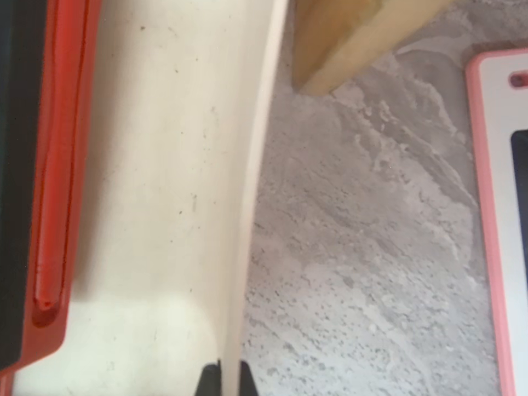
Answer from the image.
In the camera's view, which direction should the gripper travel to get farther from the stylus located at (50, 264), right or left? right
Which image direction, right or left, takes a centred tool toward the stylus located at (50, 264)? left
